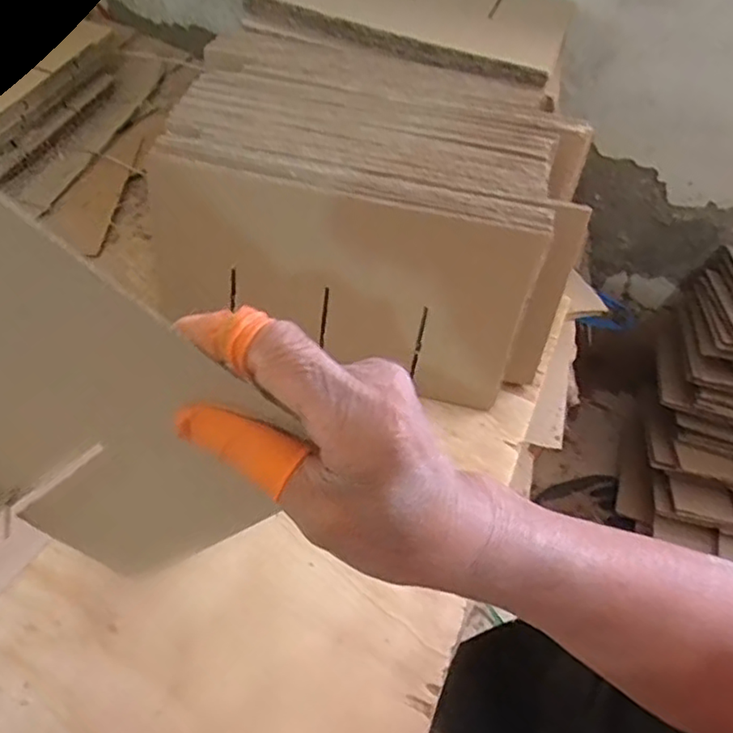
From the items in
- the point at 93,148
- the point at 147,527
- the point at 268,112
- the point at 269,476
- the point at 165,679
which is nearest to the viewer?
the point at 269,476

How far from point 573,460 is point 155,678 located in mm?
734

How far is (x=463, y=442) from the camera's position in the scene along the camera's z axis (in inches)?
21.86

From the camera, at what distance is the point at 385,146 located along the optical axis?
1.689 ft

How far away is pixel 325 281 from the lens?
0.52m

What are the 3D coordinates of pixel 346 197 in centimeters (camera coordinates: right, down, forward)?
(-1.5, -12.4, 46.7)

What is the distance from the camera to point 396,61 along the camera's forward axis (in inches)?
23.25

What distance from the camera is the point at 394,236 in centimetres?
47.8

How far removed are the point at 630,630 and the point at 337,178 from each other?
0.36 meters

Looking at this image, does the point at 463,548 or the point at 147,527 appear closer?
the point at 463,548

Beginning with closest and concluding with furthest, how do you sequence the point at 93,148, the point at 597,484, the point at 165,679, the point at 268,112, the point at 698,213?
the point at 165,679 < the point at 268,112 < the point at 93,148 < the point at 698,213 < the point at 597,484

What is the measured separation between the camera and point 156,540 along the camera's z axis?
32.9cm

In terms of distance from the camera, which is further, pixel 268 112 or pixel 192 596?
pixel 268 112

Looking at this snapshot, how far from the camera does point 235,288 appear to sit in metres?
0.55

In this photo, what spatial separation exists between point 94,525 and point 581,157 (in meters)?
0.48

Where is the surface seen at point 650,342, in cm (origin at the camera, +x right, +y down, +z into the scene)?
(45.2, -3.8, 101.3)

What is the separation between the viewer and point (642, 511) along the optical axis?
88.6cm

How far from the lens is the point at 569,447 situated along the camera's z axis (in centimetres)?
101.1

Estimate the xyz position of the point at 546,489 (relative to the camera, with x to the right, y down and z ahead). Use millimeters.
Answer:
(269, 184, 949)

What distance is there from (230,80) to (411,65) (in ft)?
0.55

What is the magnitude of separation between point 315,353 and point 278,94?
416 millimetres

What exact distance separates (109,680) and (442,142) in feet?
1.52

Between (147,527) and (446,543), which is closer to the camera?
(446,543)
